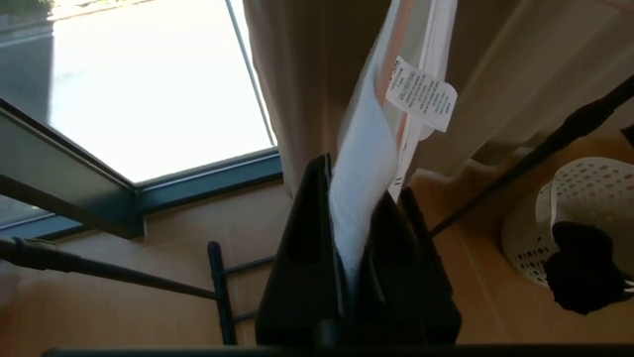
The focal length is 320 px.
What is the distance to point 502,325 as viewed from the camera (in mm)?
1066

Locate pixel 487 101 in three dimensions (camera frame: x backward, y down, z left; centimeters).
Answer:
(-83.6, -20.3, -44.2)

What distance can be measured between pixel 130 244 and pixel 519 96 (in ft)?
4.398

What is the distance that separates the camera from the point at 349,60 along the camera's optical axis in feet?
1.814

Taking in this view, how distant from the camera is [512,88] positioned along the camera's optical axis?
0.771m

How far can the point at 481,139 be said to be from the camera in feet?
3.243

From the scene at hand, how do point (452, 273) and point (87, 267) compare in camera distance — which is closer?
point (87, 267)

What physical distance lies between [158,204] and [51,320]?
511 millimetres

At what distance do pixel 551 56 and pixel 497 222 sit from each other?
716mm

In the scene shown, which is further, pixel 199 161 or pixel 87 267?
pixel 199 161

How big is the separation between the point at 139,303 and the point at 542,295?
1.385 meters

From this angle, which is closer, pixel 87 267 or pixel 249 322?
pixel 87 267

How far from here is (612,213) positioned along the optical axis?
106.0 cm

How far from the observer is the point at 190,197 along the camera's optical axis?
4.141 ft

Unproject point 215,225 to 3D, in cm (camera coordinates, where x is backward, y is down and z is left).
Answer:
(-123.8, 17.2, 38.3)

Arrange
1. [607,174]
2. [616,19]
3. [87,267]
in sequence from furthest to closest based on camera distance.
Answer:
[607,174]
[616,19]
[87,267]

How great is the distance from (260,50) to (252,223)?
87.0 centimetres

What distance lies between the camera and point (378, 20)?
47.0 cm

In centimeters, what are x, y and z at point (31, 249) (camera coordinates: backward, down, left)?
(-35.9, 7.7, 31.8)

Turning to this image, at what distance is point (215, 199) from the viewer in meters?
1.288

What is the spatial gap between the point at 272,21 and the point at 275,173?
906 millimetres

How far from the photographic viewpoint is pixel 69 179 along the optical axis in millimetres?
866

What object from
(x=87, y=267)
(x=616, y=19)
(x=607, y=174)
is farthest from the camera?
(x=607, y=174)
